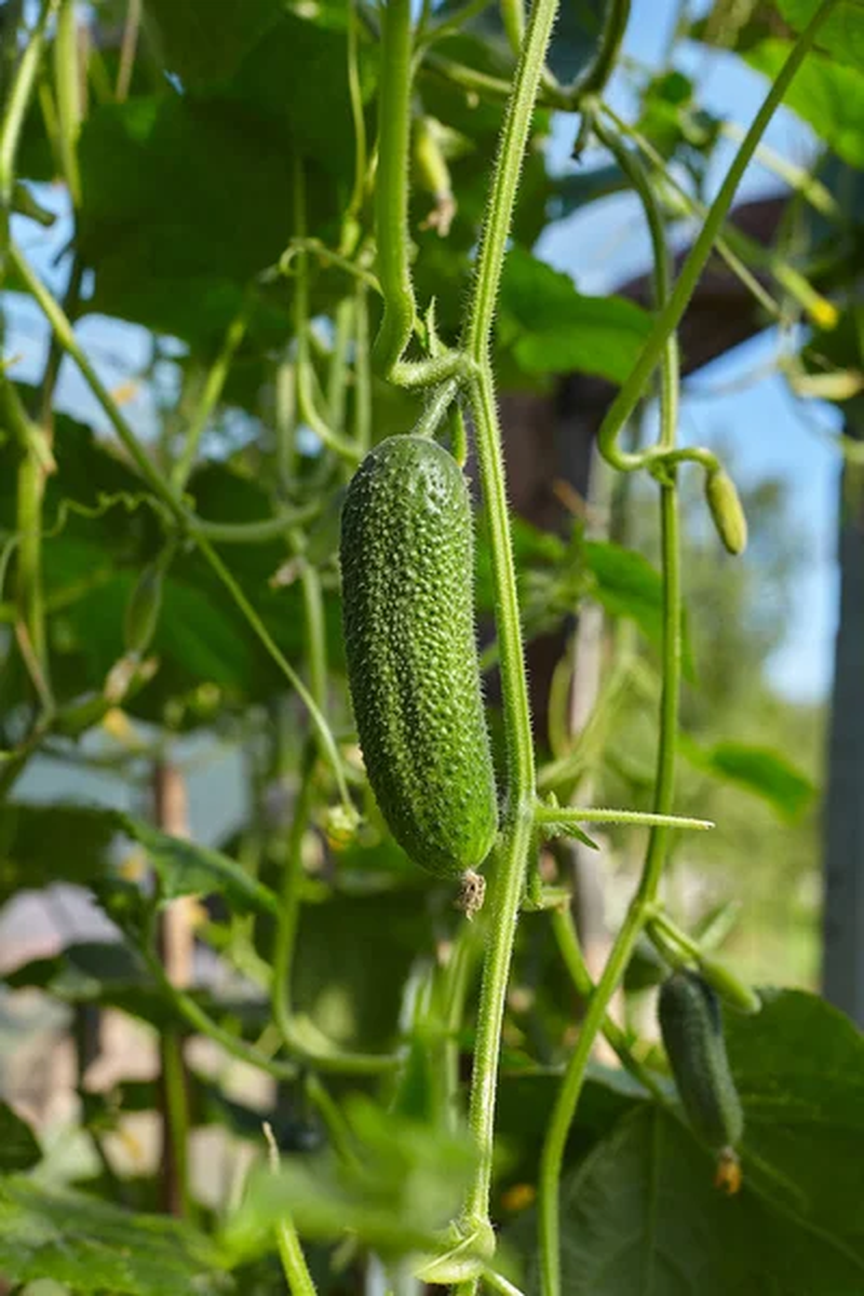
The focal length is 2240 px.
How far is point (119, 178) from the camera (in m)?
0.817
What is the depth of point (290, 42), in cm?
78.0
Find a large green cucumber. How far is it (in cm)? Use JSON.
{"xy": [417, 655], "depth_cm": 54.7}
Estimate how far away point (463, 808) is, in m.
0.544
